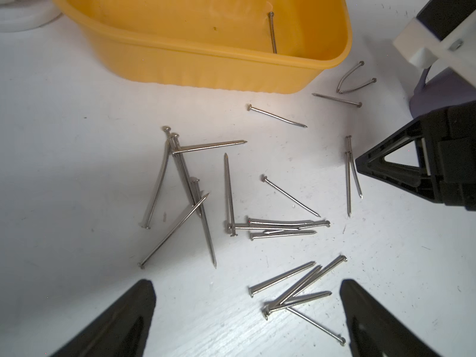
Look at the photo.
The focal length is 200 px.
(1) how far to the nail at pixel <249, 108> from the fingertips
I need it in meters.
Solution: 0.167 metres, roughly.
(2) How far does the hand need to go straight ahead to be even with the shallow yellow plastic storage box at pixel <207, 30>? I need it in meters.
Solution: 0.198 metres or so.
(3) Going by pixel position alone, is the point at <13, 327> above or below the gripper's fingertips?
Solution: In the 2D image, the point at <13, 327> is below the gripper's fingertips.
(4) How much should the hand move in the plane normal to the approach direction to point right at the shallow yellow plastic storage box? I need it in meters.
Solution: 0.045 metres left and 0.121 metres up in the gripper's frame.
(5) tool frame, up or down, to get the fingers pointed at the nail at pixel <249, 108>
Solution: To aim directly at the nail at pixel <249, 108>, the end effector must shift, in its own frame, up.
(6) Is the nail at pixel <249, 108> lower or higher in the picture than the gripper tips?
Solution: The nail at pixel <249, 108> is higher in the picture.
